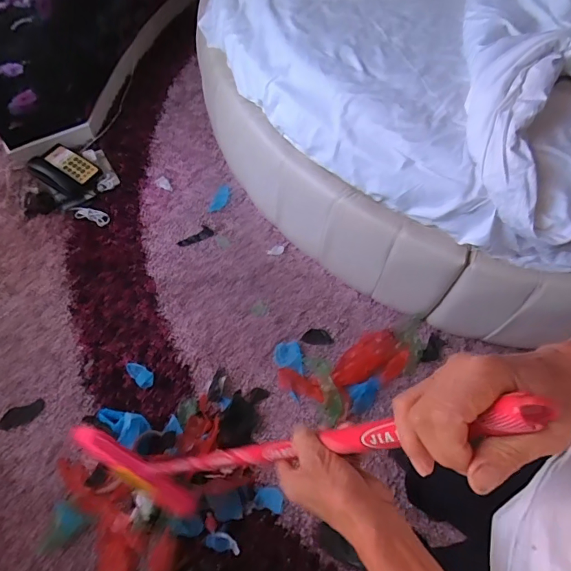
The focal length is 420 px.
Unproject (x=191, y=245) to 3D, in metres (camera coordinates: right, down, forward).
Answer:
(-0.317, -0.133, 1.417)

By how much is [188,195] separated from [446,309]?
94.5cm

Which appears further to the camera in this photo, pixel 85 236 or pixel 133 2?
pixel 133 2

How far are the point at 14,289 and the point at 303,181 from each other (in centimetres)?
94.5

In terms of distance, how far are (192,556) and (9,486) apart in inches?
19.87

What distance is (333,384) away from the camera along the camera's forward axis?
1.184m

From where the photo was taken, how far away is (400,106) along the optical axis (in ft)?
3.341

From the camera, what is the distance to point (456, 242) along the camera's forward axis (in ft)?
3.396

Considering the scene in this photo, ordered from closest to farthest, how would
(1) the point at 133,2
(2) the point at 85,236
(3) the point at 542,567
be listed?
(3) the point at 542,567 → (2) the point at 85,236 → (1) the point at 133,2

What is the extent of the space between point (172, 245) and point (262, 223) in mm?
315

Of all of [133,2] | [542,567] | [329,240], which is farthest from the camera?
[133,2]

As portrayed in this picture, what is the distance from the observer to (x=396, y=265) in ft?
3.878

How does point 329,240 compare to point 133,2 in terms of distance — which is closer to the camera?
point 329,240

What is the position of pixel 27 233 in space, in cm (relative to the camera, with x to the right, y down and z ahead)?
(-86.2, -17.4, 139.3)

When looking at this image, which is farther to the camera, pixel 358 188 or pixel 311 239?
pixel 311 239

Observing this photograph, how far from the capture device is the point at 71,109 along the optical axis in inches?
57.11

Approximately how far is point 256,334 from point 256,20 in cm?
89.4

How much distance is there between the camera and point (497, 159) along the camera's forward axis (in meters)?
0.930

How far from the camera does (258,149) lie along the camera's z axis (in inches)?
49.64

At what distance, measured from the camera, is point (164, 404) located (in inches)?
45.76

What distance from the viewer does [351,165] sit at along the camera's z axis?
3.497ft

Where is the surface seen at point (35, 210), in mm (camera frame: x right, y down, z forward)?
(-868, -261, 1446)

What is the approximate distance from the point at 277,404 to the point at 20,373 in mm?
738
